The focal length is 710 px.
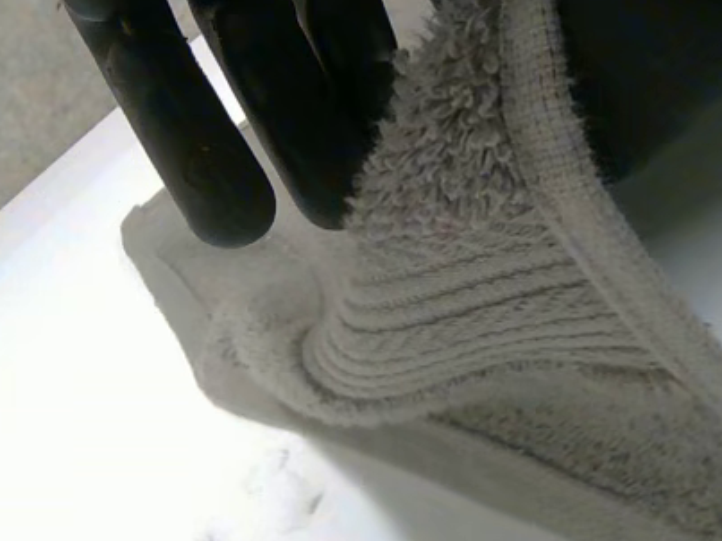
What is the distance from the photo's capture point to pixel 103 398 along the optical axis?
0.32 metres

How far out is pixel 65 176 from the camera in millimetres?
643

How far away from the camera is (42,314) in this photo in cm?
44.2

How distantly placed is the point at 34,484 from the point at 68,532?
5.0 cm

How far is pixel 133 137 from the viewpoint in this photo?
1.956 ft

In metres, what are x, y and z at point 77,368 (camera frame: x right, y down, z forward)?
(-0.138, 0.047, 0.359)

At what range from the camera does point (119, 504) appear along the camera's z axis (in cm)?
26.3

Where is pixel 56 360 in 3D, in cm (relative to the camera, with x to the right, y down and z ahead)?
(-15.7, 4.6, 38.1)

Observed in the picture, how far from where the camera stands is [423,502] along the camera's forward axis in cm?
18.3

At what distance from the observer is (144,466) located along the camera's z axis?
0.27m

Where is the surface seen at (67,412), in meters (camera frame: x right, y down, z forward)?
(-0.133, 0.064, 0.334)

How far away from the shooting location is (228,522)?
0.22 meters

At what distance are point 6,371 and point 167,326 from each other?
5.59 inches

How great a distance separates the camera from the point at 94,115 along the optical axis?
70.1cm

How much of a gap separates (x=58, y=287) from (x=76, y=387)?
0.437 ft
